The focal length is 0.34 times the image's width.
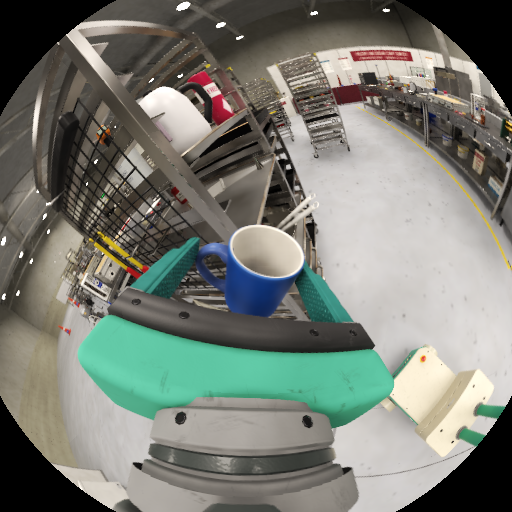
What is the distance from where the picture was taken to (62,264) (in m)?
12.175

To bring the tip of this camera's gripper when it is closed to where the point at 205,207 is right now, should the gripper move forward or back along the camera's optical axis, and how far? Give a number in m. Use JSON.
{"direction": "forward", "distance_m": 0.040}

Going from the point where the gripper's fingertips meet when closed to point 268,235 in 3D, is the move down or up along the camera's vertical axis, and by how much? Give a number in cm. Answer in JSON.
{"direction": "up", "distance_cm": 2.5}

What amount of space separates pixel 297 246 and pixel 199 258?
0.108 m

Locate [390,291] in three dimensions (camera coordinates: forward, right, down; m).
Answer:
(1.052, 1.029, 0.272)

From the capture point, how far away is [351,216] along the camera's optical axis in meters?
1.621

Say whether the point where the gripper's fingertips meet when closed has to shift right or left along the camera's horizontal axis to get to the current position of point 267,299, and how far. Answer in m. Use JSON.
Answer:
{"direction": "right", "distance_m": 0.022}

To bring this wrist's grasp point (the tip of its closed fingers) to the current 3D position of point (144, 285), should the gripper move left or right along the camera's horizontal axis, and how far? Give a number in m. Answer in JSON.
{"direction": "left", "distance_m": 0.057}

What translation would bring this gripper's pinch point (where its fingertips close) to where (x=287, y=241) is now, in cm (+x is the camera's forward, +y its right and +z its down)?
(-0.6, 4.8, -1.7)

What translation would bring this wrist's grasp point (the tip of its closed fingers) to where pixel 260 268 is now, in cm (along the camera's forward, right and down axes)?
(4.2, 1.7, 1.7)

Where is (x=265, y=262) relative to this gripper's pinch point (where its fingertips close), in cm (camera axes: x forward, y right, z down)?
(3.2, 2.4, 0.8)

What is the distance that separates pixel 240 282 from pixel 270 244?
0.074 meters

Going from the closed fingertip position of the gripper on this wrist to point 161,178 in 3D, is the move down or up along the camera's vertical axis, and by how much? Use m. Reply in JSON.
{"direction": "up", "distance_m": 0.127}

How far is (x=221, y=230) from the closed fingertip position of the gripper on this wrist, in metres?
0.102

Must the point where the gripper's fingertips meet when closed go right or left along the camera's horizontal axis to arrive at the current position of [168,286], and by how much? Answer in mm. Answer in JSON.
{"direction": "left", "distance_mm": 53}

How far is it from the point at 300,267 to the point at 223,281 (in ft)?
0.347

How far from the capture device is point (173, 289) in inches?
5.12

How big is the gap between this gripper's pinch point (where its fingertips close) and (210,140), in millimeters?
223

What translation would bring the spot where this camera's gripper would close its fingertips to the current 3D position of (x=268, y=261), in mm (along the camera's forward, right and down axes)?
(29, 28, 7)

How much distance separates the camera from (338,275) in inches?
53.46
